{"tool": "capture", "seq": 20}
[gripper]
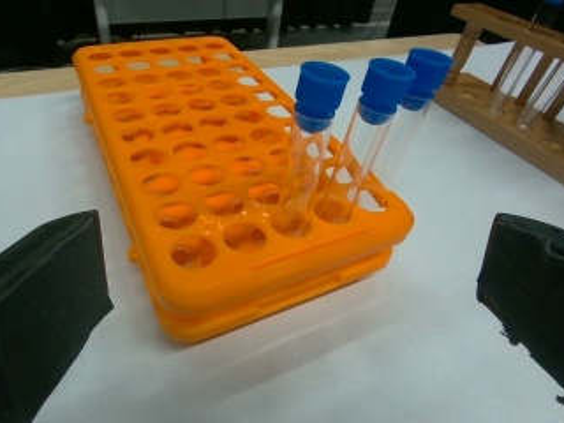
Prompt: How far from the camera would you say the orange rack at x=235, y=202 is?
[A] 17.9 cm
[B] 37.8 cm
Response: [A]

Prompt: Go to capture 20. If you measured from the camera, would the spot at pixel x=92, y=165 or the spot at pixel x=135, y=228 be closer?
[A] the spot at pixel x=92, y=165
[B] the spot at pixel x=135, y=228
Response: [B]

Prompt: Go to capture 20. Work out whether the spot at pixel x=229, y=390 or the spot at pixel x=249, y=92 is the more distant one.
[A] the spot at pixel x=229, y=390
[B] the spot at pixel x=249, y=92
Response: [B]

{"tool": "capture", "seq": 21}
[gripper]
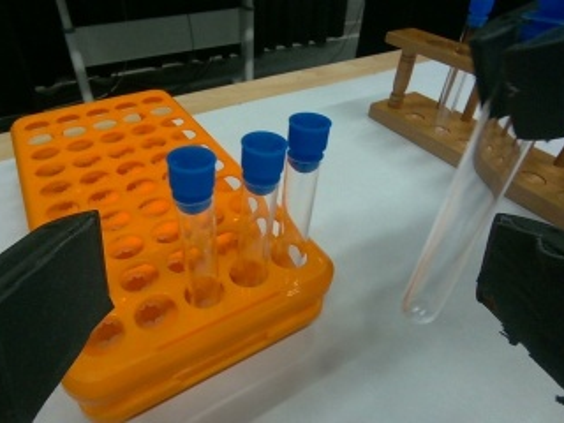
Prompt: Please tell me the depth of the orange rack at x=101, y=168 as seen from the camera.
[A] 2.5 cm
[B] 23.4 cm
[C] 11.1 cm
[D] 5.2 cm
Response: [B]

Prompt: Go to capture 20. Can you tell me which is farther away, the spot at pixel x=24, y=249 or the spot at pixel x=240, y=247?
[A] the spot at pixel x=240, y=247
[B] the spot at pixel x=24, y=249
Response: [A]

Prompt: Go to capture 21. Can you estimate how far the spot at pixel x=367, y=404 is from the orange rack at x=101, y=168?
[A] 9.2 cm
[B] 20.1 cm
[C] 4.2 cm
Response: [B]

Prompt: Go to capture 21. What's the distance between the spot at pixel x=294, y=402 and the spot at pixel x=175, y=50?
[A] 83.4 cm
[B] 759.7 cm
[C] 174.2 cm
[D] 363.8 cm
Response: [C]

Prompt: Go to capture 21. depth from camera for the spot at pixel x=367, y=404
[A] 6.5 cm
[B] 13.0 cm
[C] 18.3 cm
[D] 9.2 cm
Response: [C]

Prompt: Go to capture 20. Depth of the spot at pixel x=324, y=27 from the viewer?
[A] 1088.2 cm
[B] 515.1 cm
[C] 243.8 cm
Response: [C]

